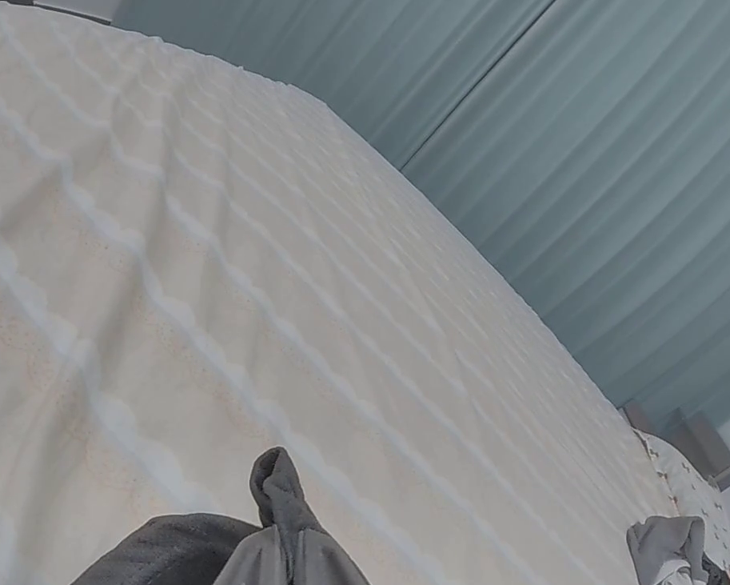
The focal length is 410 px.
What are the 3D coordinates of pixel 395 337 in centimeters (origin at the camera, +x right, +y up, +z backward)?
(3.1, -4.4, -41.6)

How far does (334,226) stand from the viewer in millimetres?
512

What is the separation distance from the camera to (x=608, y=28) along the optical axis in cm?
123.9

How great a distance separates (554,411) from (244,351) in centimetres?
61.5

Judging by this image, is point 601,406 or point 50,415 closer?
point 50,415

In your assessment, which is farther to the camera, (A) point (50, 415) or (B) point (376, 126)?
(B) point (376, 126)

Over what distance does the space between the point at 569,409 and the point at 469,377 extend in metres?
0.425

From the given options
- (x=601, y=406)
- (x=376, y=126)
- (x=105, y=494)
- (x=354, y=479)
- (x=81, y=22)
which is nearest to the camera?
(x=105, y=494)

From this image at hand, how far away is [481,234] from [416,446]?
1.362 metres

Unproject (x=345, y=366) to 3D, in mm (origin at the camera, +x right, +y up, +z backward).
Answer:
(-15, -57, -315)

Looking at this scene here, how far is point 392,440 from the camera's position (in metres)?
0.295

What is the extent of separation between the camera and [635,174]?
1.363m

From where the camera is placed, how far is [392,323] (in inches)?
17.07

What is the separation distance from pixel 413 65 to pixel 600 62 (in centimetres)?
66.3

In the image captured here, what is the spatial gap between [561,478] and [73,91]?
27.82 inches

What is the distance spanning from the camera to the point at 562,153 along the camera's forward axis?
1.418 meters

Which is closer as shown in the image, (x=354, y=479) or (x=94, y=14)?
(x=354, y=479)

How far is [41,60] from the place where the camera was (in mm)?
307

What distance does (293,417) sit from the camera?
0.239 m

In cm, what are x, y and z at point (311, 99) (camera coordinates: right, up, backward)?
(-14.3, 57.1, -116.9)

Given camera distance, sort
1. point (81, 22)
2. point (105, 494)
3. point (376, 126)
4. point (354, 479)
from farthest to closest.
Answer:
point (376, 126), point (81, 22), point (354, 479), point (105, 494)

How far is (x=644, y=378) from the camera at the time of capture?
1550 millimetres

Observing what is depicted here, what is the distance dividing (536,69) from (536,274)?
2.405 feet
